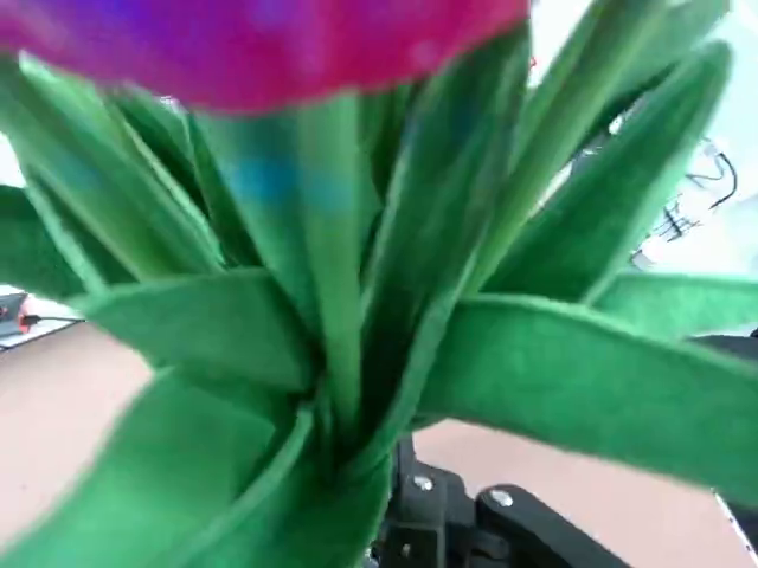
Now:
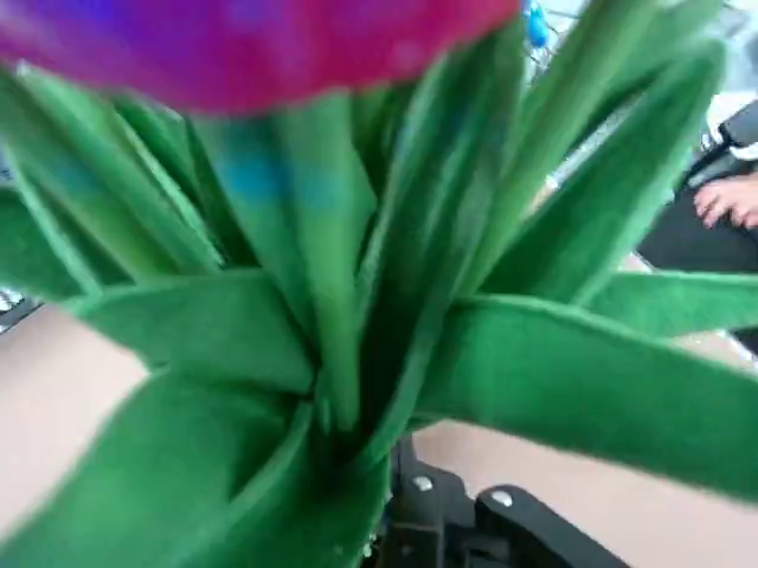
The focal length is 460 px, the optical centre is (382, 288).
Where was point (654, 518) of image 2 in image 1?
out of view
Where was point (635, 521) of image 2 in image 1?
out of view
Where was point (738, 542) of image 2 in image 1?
out of view
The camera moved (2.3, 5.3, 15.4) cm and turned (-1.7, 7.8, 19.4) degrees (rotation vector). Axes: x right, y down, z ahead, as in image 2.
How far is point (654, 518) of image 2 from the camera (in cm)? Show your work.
In image 1: out of view, so can't triangulate
Estimated depth ≈ 51.4 cm
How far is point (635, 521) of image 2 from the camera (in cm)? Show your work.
In image 1: out of view, so can't triangulate
Estimated depth ≈ 51.1 cm
